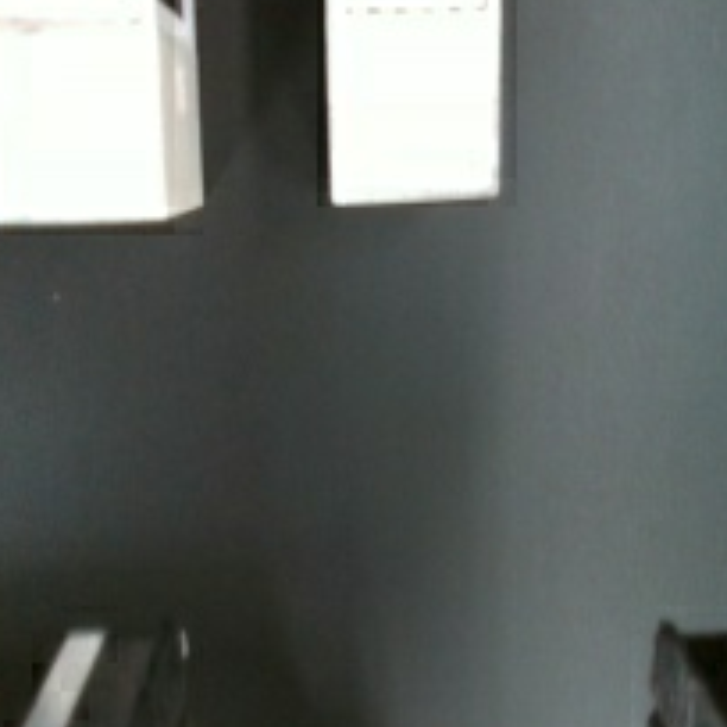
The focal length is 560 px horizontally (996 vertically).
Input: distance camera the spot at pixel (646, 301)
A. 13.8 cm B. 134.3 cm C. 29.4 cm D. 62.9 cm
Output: A
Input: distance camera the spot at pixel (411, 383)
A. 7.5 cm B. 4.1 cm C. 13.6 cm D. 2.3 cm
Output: C
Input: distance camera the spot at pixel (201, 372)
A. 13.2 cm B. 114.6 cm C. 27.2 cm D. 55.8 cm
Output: A
